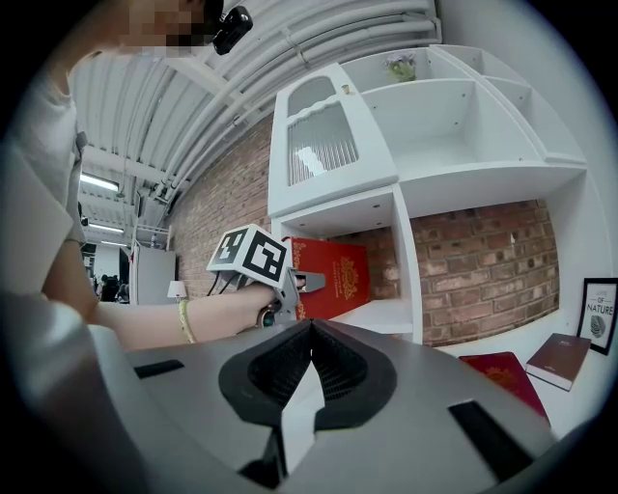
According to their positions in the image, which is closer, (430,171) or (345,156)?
(430,171)

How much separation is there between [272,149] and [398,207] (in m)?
0.39

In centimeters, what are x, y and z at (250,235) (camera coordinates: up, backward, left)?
(1.4, -16.5, 7.2)

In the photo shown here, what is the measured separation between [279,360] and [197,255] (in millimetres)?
1690

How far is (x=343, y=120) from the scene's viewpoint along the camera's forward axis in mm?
294

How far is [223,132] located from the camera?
1.12 meters

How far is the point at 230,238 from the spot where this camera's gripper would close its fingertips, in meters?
0.14

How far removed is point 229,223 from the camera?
1026 mm

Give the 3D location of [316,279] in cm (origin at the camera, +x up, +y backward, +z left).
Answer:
(-5.6, -25.2, -0.9)

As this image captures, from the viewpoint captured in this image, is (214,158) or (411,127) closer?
(411,127)

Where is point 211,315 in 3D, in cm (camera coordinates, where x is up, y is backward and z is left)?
(-7.8, -14.1, 11.5)

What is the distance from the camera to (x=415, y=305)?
0.632 ft

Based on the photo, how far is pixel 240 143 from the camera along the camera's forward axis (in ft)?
3.91

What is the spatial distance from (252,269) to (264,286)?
0.137 feet

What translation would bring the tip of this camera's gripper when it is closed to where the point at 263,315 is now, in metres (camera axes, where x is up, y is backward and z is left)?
(-0.038, -0.075, 0.058)

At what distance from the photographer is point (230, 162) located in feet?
3.97

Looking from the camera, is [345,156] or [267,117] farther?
[267,117]

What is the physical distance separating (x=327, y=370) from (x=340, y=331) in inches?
1.21

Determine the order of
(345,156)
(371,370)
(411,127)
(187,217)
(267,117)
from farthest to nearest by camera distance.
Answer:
(187,217), (267,117), (411,127), (345,156), (371,370)

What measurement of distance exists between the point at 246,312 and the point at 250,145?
1426 mm

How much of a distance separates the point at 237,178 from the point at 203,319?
1.25 m

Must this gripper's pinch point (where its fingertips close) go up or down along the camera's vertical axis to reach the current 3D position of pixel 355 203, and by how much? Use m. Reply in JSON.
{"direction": "up", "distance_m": 0.141}

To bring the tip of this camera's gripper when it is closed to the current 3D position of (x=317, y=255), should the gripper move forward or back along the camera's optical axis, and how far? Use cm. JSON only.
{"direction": "forward", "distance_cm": 18.9}

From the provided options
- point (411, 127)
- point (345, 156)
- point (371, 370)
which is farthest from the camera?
point (411, 127)

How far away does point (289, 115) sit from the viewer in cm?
39.1

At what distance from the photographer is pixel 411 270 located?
0.668 ft

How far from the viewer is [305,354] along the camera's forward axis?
0.303 ft
